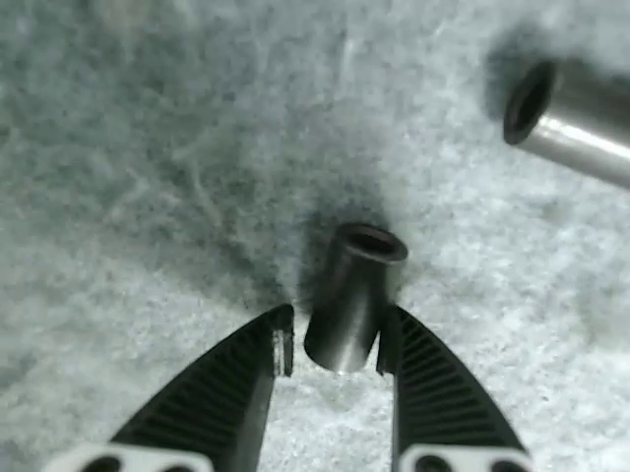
[INFO] point <99, 288> z-depth: 4.7 in
[INFO] the silver sleeve at <576, 122> z-depth: 3.3 in
[INFO] the dark sleeve at <357, 279> z-depth: 3.9 in
[INFO] point <202, 85> z-depth: 3.8 in
[INFO] point <359, 348> z-depth: 4.2 in
[INFO] point <273, 365> z-depth: 4.3 in
